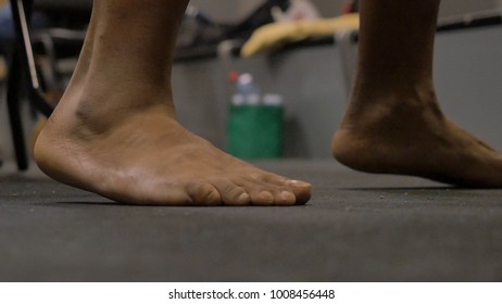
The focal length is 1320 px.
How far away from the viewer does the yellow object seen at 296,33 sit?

3.43 m.

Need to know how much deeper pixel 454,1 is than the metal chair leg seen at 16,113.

0.82 m.

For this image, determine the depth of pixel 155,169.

1.38 m.

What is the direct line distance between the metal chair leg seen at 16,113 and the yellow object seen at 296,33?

1.15 m.

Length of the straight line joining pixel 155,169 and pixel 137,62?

0.13 m.

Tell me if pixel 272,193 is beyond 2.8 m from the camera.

No.

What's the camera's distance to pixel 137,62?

1.43 m.

